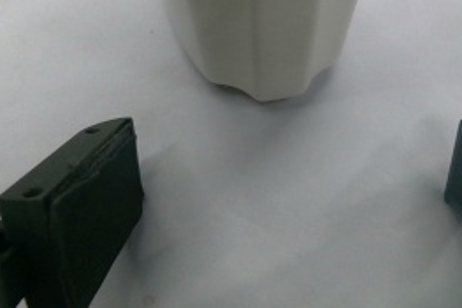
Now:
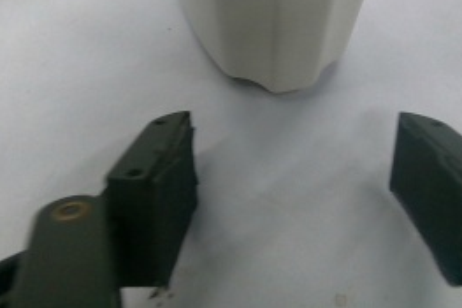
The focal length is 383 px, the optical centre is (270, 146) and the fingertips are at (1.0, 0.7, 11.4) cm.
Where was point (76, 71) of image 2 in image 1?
[49, 75]
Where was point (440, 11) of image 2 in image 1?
[447, 14]
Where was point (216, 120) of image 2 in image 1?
[195, 130]
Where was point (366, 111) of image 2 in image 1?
[364, 123]
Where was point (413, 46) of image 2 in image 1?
[417, 52]
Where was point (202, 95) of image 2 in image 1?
[182, 103]
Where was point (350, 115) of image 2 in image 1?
[347, 126]
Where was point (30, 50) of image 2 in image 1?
[2, 52]
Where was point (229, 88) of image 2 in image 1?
[211, 96]
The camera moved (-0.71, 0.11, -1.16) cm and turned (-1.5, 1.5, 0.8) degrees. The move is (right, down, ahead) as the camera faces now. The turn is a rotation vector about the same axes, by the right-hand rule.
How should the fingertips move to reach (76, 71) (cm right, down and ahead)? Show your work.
Same point in image 1: (49, 75)
Lens distortion: small
Corrected for the turn = (49, 75) rotated by (1.5, -1.5, -0.8) degrees = (33, 67)
Disparity in x = 33 - 76 = -43 px
Pixels from centre = 33 - 270 = -237 px
Depth = (focal length * move right - pixels from centre * move ahead) / disparity = (383 * (-0.71) - (-237) * (-1.16)) / (-43) = (-271.93 - 274.92) / (-43) = -546.85 / (-43) = 12.7 cm
Right of the camera = (x - centre x) * depth / focal length = (76 - 270) * 12.7 / 383 = -6.4 cm
Down from the camera = (y - centre y) * depth / focal length = (71 - 146) * 12.7 / 383 = -2.5 cm
Offset = (right, down, depth) - fingertips = (-6.4, -2.5, 12.7) - (1.0, 0.7, 11.4) = (-7.4, -3.2, 1.3) cm
Is that point where the fingertips would close? no
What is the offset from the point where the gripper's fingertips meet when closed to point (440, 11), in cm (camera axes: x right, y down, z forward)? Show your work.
Same point in image 1: (447, 14)
Lens distortion: small
Corrected for the turn = (447, 14) rotated by (1.5, -1.5, -0.8) degrees = (435, 2)
Disparity in y = 2 - 11 = -9 px, too small to triangulate
Depth by eye ≈ 14.1 cm
Right of the camera = (x - centre x) * depth / focal length = (440 - 270) * 14.1 / 383 = 6.3 cm
Down from the camera = (y - centre y) * depth / focal length = (11 - 146) * 14.1 / 383 = -5.0 cm
Offset = (right, down, depth) - fingertips = (6.3, -5.0, 14.1) - (1.0, 0.7, 11.4) = (5.3, -5.7, 2.7) cm
Is that point where the fingertips would close? no
